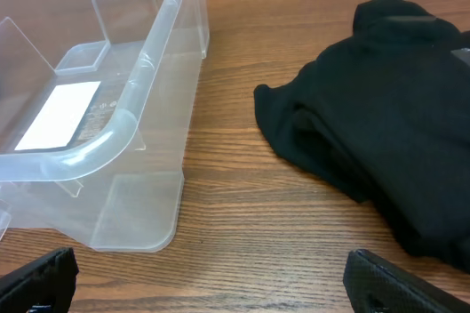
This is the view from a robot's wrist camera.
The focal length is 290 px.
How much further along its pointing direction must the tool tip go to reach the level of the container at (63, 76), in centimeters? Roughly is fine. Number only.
37
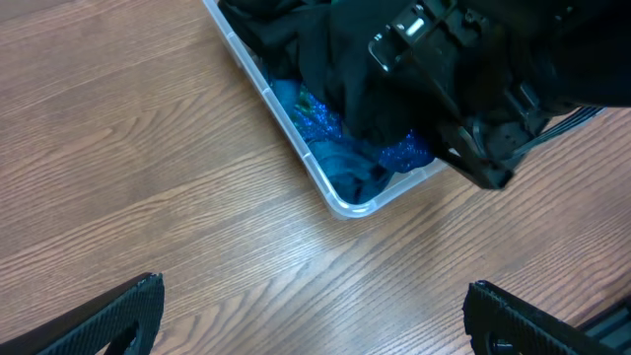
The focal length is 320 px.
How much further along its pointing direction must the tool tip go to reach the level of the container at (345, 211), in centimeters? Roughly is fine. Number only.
17
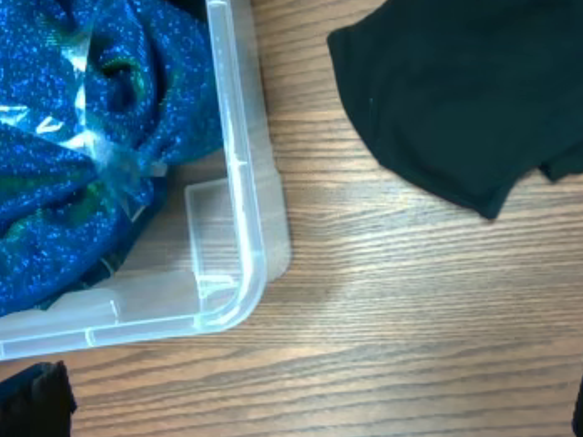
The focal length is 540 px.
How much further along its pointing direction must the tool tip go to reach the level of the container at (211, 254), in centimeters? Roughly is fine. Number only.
26
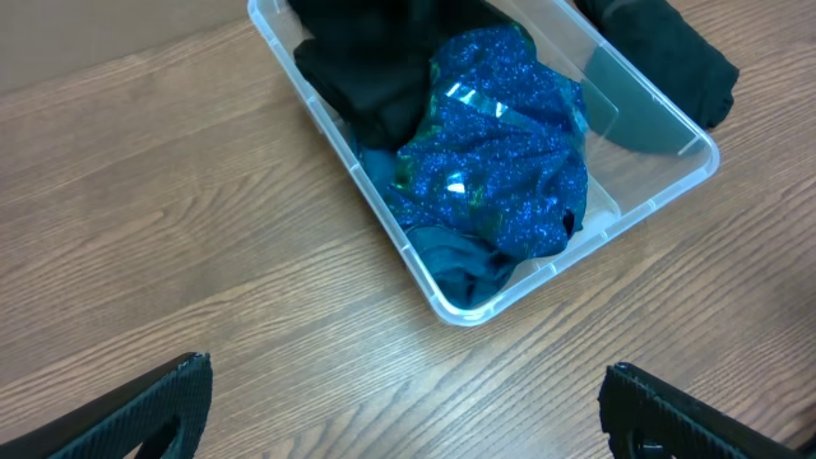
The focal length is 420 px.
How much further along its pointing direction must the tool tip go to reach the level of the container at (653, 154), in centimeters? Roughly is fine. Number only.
31
